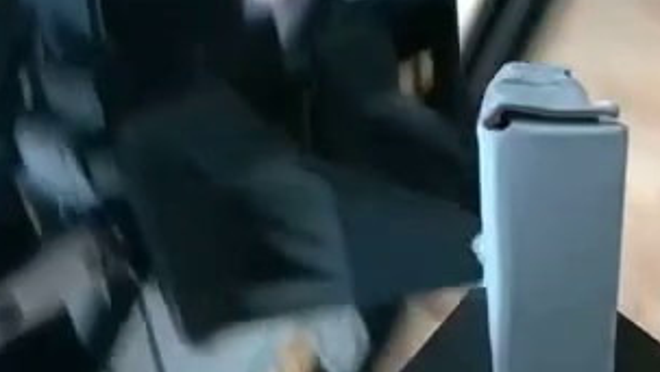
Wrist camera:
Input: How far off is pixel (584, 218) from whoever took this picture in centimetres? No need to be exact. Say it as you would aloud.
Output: seven centimetres
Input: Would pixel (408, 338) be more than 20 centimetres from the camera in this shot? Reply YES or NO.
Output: YES
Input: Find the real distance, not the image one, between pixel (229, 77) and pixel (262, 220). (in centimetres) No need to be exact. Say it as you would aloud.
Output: five centimetres
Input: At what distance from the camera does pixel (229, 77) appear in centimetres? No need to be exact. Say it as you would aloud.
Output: twenty centimetres
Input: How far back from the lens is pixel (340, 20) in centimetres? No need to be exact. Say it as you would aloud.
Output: twenty centimetres
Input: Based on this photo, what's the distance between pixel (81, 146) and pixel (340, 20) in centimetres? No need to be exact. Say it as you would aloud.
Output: seven centimetres
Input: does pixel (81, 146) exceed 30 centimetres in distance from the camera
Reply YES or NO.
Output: NO
